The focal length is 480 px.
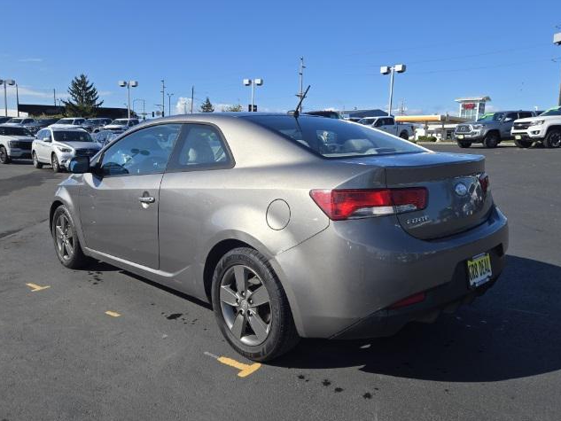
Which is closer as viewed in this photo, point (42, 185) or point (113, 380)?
point (113, 380)

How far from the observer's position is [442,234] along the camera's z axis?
2890 mm

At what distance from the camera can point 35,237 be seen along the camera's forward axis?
6.87 meters

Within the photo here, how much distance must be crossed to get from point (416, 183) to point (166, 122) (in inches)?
86.5

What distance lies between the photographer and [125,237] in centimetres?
412

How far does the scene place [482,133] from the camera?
919 inches

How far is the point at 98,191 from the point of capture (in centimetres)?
445

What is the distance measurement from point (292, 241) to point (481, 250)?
1242mm

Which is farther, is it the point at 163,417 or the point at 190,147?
the point at 190,147

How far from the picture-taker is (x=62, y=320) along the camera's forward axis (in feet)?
12.7

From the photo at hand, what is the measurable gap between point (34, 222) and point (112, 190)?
4.71 metres

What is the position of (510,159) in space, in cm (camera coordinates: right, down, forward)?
(800, -175, 1681)

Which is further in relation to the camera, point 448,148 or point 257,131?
point 448,148

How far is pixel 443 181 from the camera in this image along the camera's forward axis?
2958 millimetres

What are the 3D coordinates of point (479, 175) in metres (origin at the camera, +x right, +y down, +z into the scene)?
(1.37, -0.24, 3.33)

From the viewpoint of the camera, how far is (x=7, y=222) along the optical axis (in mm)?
8051

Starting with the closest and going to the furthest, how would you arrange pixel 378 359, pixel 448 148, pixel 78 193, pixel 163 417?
pixel 163 417, pixel 378 359, pixel 78 193, pixel 448 148

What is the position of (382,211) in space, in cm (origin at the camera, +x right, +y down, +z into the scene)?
(56, 0, 267)

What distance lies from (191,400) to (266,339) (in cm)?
57

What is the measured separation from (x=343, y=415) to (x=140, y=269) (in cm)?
219

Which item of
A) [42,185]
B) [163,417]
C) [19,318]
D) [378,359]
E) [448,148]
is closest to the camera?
[163,417]

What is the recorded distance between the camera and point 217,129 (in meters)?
3.56

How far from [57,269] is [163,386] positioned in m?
2.96
